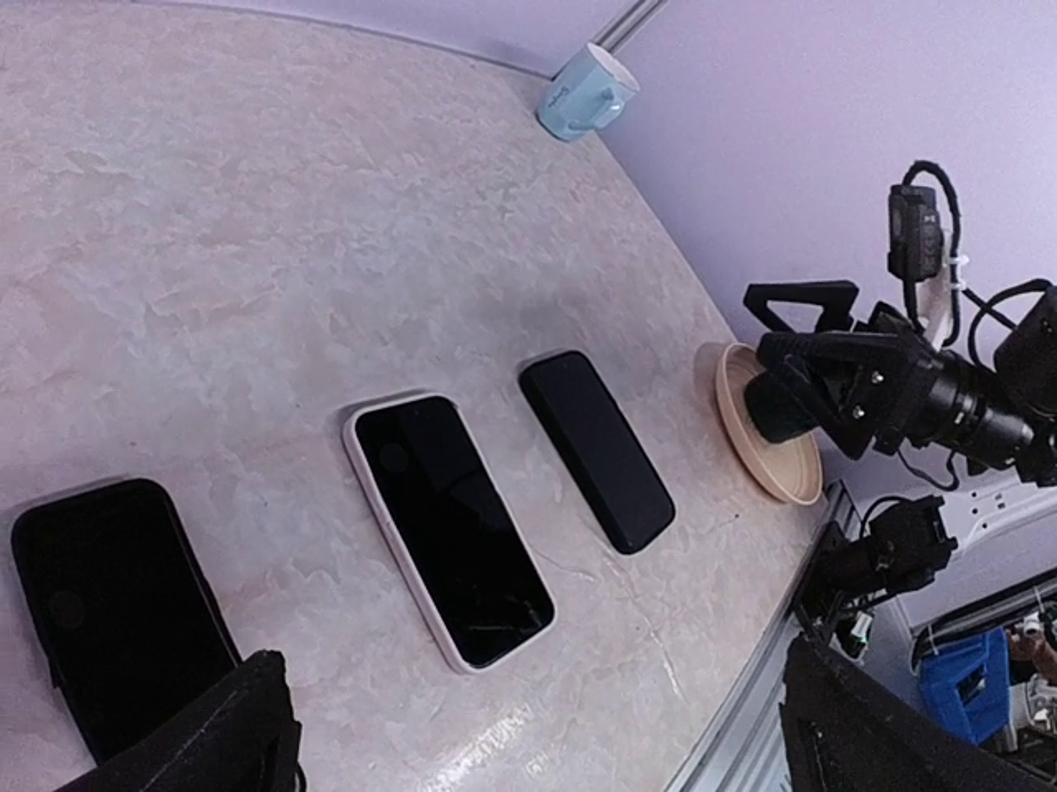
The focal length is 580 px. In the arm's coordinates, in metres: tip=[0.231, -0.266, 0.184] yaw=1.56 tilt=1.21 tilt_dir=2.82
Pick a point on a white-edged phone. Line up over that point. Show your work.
White-edged phone: at (446, 520)
Where the gripper would land: (275, 718)
Gap right in the image ≈ 0.072 m
Gap up in the image ≈ 0.113 m
Image right, in the arm's axes = (cos(yaw), sin(yaw)) = (cos(1.56), sin(1.56)) = (0.011, 1.000)
Image up, in the arm's axes = (-sin(yaw), cos(yaw)) = (-1.000, 0.011)
Move = gap right × image right + gap up × image up = 0.072 × (0.011, 1.000) + 0.113 × (-1.000, 0.011) = (-0.112, 0.073) m
New position = tip + move = (0.231, -0.266) + (-0.112, 0.073) = (0.119, -0.193) m
Length of the move = √((-0.112)² + 0.073²) = 0.134 m
Lined up already (within 0.02 m)? 0.134 ≥ 0.02, so no
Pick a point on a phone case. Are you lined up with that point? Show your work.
Phone case: at (393, 540)
Where the gripper would land: (275, 718)
Gap right in the image ≈ 0.045 m
Gap up in the image ≈ 0.095 m
Image right, in the arm's axes = (cos(yaw), sin(yaw)) = (cos(1.56), sin(1.56)) = (0.011, 1.000)
Image up, in the arm's axes = (-sin(yaw), cos(yaw)) = (-1.000, 0.011)
Move = gap right × image right + gap up × image up = 0.045 × (0.011, 1.000) + 0.095 × (-1.000, 0.011) = (-0.095, 0.046) m
New position = tip + move = (0.231, -0.266) + (-0.095, 0.046) = (0.136, -0.220) m
Length of the move = √((-0.095)² + 0.046²) = 0.106 m
Lined up (within 0.02 m)? 0.106 ≥ 0.02, so no
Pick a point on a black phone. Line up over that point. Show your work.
Black phone: at (570, 400)
Where the gripper would land: (275, 718)
Gap right in the image ≈ 0.167 m
Gap up in the image ≈ 0.234 m
Image right, in the arm's axes = (cos(yaw), sin(yaw)) = (cos(1.56), sin(1.56)) = (0.011, 1.000)
Image up, in the arm's axes = (-sin(yaw), cos(yaw)) = (-1.000, 0.011)
Move = gap right × image right + gap up × image up = 0.167 × (0.011, 1.000) + 0.234 × (-1.000, 0.011) = (-0.232, 0.170) m
New position = tip + move = (0.231, -0.266) + (-0.232, 0.170) = (-0.001, -0.096) m
Length of the move = √((-0.232)² + 0.170²) = 0.288 m
Lined up already (within 0.02 m)? 0.288 ≥ 0.02, so no
